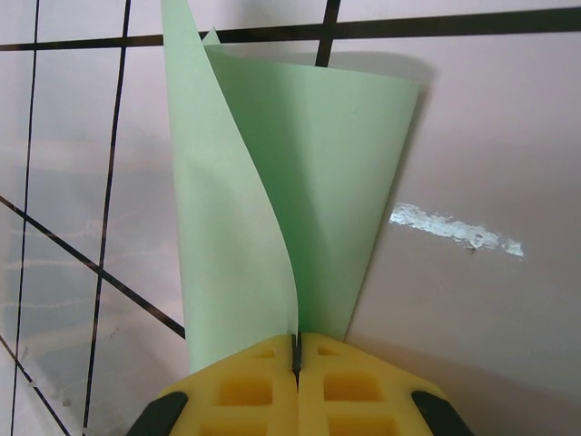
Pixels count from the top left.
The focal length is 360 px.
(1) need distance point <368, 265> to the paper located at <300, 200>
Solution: Approximately 2 centimeters
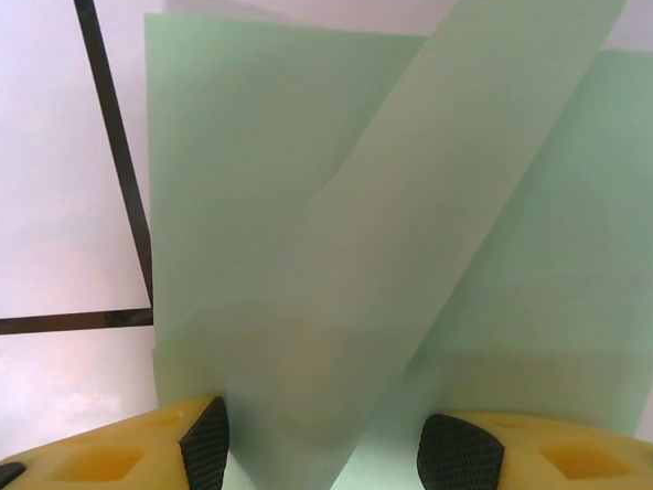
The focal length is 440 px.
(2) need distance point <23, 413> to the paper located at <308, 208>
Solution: Approximately 8 centimeters
